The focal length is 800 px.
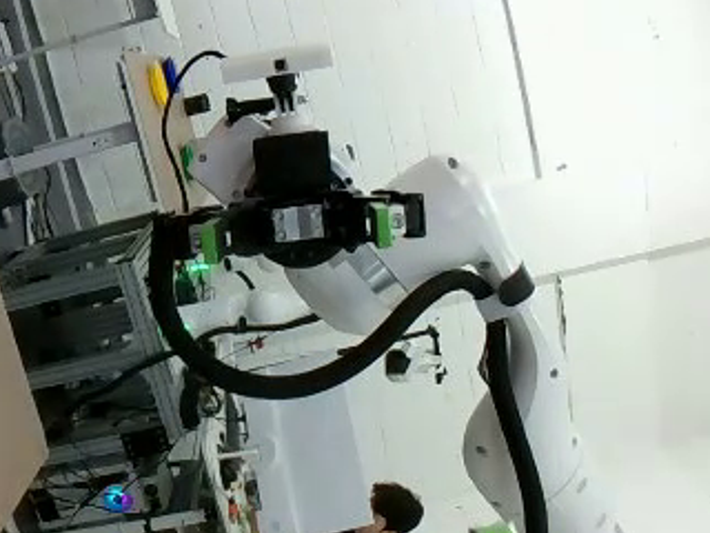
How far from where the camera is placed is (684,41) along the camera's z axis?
4017 mm

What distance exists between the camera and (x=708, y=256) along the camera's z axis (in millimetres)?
4357

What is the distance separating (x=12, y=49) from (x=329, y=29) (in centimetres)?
151.0

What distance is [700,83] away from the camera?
408.7 cm

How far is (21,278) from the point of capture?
278.3cm

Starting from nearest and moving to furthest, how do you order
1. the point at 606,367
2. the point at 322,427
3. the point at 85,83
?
the point at 322,427
the point at 85,83
the point at 606,367

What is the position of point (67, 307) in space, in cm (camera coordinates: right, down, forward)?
(-104.5, 14.1, 280.7)

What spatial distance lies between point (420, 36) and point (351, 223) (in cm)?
348.6

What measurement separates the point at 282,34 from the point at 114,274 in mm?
1677

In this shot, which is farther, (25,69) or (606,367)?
(606,367)

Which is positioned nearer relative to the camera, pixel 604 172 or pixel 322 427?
pixel 322 427

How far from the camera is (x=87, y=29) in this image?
3590 mm

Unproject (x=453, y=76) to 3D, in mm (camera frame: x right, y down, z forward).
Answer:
(507, -942, 3936)

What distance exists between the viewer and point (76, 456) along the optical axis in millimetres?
3221

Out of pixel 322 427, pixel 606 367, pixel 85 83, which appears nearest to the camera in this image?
pixel 322 427

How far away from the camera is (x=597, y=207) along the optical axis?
4221mm

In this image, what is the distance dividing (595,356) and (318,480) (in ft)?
6.652

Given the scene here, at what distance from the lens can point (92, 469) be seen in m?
3.258

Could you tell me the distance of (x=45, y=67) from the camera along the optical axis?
3.603 m

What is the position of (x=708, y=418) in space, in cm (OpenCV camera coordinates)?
(223.2, 87.7, 464.8)

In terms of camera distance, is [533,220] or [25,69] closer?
[25,69]

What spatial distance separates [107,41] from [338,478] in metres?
2.274

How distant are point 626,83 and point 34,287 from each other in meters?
3.094
